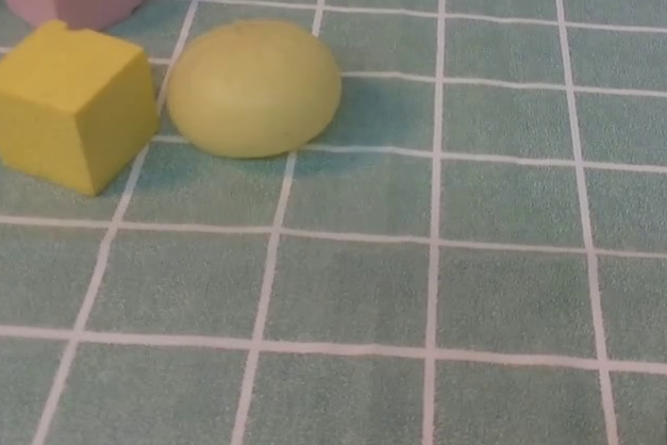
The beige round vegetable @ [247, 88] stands 3.7 centimetres high.
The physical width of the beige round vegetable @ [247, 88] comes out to 5.5 centimetres.
